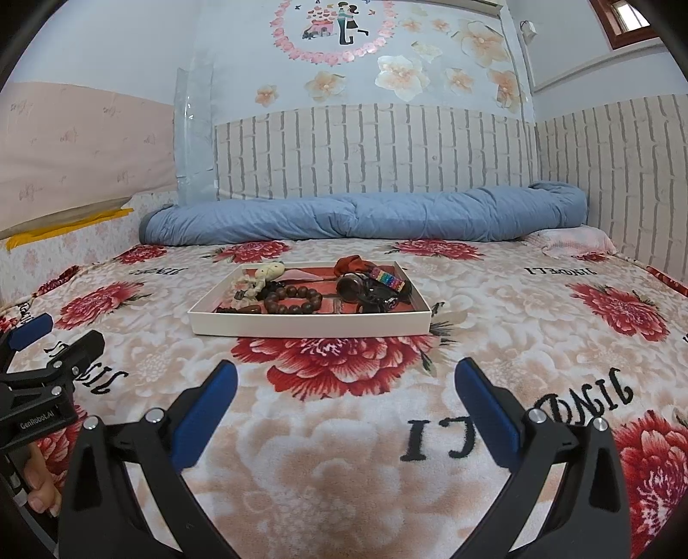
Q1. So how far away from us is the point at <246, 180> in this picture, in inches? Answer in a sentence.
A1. Relative to the camera, the point at <246, 180> sits at a depth of 51.3in.

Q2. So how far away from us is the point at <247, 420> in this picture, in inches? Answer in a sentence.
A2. Relative to the camera, the point at <247, 420> sits at a depth of 7.9in.

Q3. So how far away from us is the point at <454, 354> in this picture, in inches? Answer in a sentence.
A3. Relative to the camera, the point at <454, 354> sits at a depth of 11.4in.

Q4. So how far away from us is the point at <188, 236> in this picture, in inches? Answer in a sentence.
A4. Relative to the camera, the point at <188, 236> sits at a depth of 37.8in.

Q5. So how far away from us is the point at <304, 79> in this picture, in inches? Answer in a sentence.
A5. Relative to the camera, the point at <304, 79> sits at a depth of 42.9in.

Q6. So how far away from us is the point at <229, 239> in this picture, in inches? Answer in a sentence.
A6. Relative to the camera, the point at <229, 239> sits at a depth of 37.1in.

